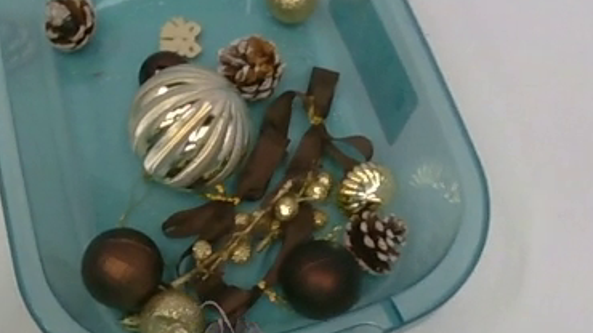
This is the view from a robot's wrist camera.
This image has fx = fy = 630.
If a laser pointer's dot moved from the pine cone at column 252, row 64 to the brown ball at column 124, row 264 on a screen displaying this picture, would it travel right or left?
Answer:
left
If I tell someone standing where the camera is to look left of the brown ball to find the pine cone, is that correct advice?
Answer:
no
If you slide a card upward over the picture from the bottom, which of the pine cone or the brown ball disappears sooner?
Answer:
the brown ball
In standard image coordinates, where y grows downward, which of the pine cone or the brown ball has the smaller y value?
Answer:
the pine cone
